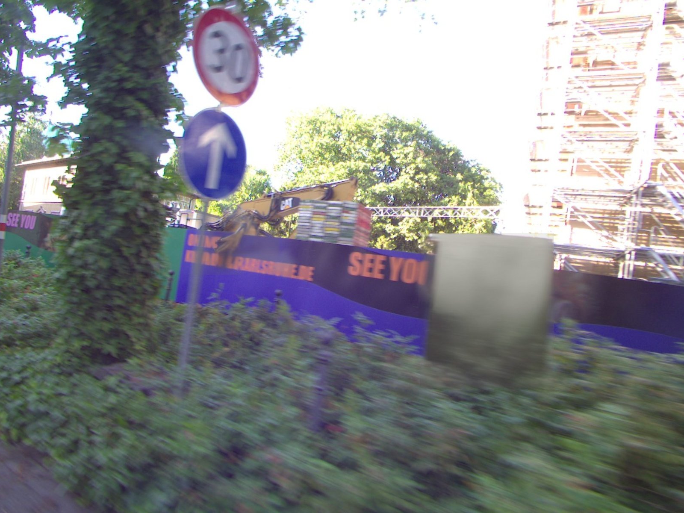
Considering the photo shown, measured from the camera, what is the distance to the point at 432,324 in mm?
6154

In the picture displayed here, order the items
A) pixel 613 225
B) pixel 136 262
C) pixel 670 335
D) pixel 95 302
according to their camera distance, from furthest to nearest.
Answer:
pixel 613 225
pixel 670 335
pixel 136 262
pixel 95 302

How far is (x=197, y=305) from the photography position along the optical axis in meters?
6.69

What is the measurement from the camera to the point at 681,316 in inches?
209

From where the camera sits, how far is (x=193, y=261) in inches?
328

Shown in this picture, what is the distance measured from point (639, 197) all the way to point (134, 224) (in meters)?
17.0

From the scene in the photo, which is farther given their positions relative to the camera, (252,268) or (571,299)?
(252,268)

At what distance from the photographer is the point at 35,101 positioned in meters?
3.26

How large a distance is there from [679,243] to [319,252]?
1574cm

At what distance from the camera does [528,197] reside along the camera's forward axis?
17482mm

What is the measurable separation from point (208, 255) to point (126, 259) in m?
4.59

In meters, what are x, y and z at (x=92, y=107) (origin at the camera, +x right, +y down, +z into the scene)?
(-2.16, -1.24, 3.64)

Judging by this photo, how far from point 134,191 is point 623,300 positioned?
226 inches

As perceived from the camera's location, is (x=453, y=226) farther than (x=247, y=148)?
Yes

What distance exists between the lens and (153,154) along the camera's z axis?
153 inches

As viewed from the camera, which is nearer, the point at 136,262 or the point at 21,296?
the point at 136,262

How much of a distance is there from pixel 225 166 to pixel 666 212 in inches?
738

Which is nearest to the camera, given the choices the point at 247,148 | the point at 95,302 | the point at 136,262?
the point at 247,148

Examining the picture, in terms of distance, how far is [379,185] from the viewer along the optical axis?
3848cm

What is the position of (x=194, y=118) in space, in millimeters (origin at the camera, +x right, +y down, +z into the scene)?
(-905, -811, 2574)

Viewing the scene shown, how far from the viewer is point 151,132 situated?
12.3ft

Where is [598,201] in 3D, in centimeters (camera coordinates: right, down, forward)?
(978, -200, 1645)

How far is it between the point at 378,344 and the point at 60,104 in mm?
4727
